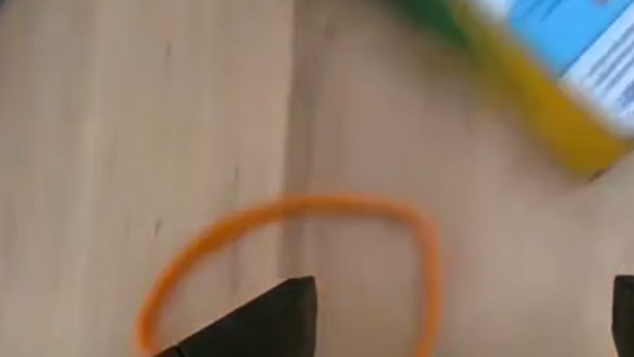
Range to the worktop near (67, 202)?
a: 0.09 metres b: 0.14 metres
b: 0.14 metres
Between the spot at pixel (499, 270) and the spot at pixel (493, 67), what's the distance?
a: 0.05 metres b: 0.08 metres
a: 0.05 metres
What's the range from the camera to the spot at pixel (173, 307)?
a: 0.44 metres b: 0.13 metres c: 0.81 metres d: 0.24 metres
b: 0.13 metres
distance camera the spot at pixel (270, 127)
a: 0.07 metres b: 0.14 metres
b: 0.14 metres
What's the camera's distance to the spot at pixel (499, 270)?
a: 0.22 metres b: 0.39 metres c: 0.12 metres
c: 0.12 metres
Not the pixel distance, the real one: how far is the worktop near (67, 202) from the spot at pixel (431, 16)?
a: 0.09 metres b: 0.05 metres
a: 0.09 metres
